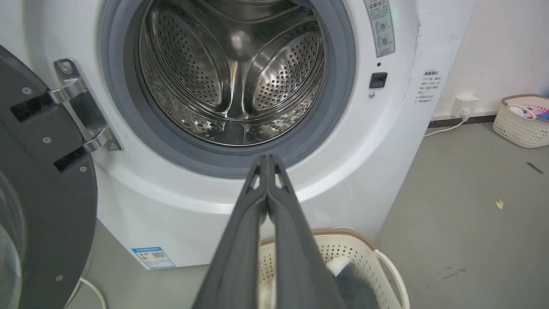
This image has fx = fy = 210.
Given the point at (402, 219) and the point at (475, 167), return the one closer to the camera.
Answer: Depth-wise, of the point at (402, 219) and the point at (475, 167), the nearer is the point at (402, 219).
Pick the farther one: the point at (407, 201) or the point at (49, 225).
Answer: Of the point at (407, 201) and the point at (49, 225), the one with the larger depth is the point at (407, 201).
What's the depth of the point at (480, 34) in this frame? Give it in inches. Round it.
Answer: The range from the camera to the point at (480, 34) is 30in.
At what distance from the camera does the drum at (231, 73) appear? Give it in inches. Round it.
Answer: The distance between the lens and the drum at (231, 73) is 25in.
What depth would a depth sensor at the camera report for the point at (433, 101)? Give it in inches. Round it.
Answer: The camera is separated from the point at (433, 101) by 12in.
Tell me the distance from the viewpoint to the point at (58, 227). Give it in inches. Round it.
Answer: Seen from the camera, the point at (58, 227) lies at a depth of 10in.
